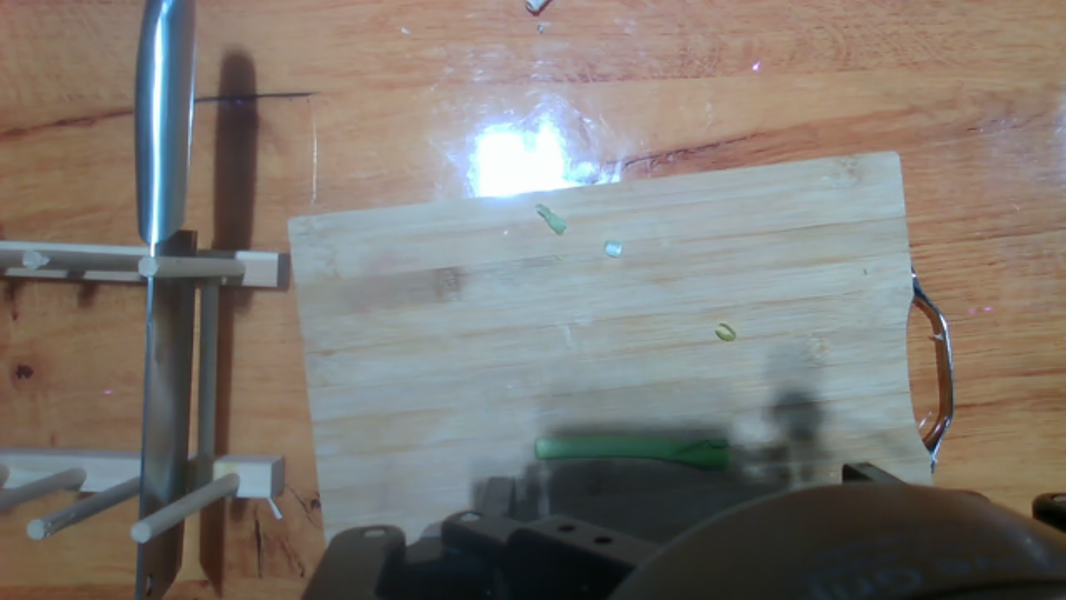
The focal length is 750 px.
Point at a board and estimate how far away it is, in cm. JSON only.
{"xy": [497, 339], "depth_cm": 41.0}
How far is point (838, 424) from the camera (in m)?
0.409
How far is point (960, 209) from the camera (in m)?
0.423
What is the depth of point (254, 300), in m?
0.427
